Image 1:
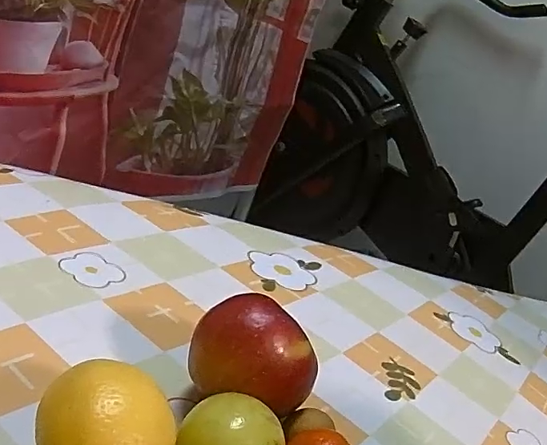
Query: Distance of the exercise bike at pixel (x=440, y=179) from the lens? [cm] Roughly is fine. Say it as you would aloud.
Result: one hundred fifteen centimetres
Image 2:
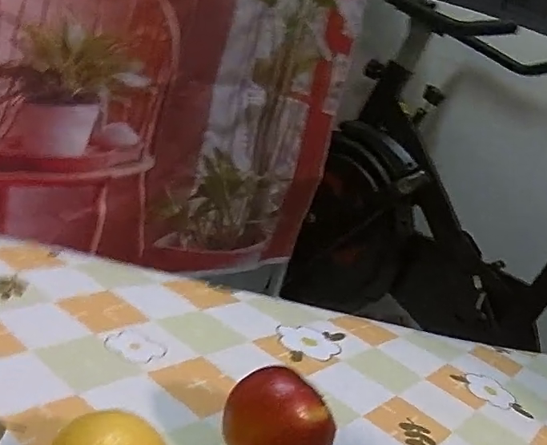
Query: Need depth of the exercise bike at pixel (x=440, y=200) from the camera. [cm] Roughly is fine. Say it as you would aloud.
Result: one hundred thirty-seven centimetres
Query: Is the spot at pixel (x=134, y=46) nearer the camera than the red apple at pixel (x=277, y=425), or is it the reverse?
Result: the red apple at pixel (x=277, y=425)
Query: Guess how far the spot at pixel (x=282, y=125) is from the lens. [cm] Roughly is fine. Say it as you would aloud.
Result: one hundred twenty-nine centimetres
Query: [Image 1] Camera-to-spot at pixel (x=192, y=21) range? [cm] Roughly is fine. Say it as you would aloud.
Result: one hundred five centimetres
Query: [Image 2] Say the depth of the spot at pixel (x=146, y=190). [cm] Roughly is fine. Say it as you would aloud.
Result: one hundred eight centimetres
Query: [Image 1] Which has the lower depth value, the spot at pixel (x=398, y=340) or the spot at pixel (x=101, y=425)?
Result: the spot at pixel (x=101, y=425)
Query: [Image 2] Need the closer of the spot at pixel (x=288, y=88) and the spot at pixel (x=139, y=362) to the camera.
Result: the spot at pixel (x=139, y=362)
